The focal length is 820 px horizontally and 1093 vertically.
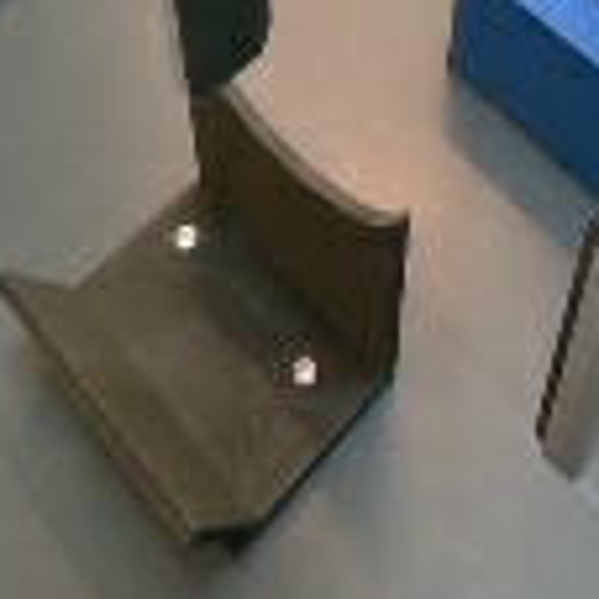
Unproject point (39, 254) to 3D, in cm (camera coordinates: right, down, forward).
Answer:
(-11.7, -1.5, 37.9)

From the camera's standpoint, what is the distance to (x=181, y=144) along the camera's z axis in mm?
410

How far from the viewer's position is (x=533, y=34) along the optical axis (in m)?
0.377

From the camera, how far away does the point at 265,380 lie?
0.335 meters

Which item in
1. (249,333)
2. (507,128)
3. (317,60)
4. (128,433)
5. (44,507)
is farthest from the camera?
(317,60)

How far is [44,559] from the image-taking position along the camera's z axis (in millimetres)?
308

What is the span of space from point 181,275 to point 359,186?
0.093 meters

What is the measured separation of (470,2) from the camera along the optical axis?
40.3cm

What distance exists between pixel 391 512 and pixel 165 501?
8.8 cm

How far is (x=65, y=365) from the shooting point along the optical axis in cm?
30.6

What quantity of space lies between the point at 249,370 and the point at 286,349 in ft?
0.055

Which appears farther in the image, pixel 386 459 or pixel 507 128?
pixel 507 128

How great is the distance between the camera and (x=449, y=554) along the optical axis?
30.3 centimetres

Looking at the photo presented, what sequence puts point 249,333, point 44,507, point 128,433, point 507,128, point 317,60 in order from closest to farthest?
point 128,433, point 44,507, point 249,333, point 507,128, point 317,60

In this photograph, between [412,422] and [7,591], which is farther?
[412,422]

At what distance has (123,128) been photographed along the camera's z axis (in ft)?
1.367

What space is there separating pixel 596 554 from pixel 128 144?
0.850ft

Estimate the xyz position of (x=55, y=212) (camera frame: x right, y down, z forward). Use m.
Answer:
(-0.113, -0.030, 0.391)

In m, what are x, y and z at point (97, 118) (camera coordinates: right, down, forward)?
(-0.101, -0.068, 0.420)

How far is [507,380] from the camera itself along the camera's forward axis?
339 millimetres

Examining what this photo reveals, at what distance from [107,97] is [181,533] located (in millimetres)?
212

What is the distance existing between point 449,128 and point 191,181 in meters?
0.129
